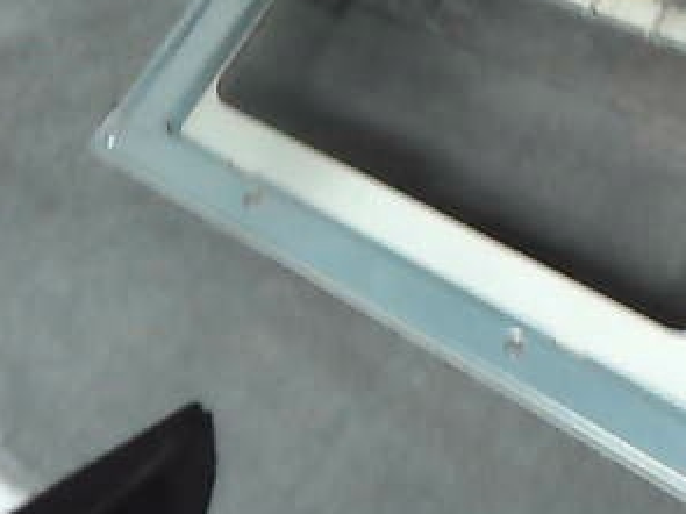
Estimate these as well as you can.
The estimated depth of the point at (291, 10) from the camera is 480 millimetres.
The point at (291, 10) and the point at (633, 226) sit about 197 millimetres from each other.
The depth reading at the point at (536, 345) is 326 millimetres.
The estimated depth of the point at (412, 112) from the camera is 431 millimetres.
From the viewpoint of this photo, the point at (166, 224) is 468 millimetres away.
